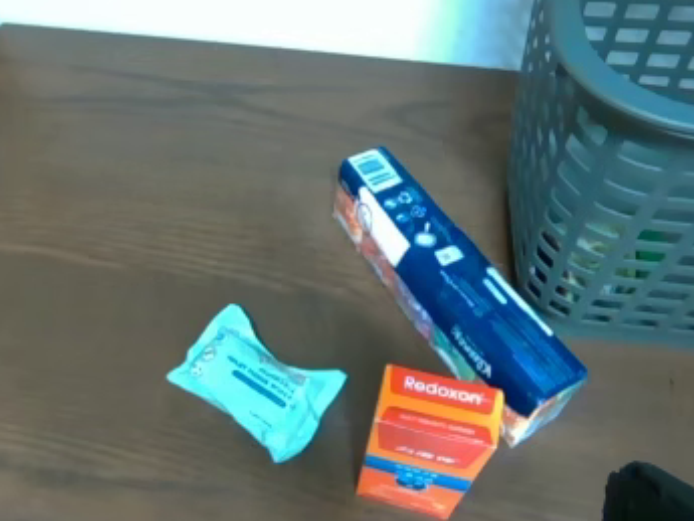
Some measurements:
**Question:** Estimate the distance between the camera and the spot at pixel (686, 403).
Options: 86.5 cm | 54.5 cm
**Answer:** 54.5 cm

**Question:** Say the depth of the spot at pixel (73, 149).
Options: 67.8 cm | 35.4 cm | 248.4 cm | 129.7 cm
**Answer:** 67.8 cm

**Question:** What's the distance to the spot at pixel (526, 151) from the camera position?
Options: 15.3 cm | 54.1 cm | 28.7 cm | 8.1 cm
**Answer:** 54.1 cm

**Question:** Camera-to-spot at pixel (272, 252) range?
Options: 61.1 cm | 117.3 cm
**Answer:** 61.1 cm

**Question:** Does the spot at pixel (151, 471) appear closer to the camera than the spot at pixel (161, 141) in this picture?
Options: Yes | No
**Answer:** Yes

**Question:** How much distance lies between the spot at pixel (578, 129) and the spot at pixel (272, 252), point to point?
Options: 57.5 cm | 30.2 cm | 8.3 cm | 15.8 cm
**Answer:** 30.2 cm

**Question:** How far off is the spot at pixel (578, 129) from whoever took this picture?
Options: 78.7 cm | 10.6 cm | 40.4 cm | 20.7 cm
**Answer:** 40.4 cm

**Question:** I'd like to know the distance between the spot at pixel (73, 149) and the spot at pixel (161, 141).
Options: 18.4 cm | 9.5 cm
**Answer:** 9.5 cm

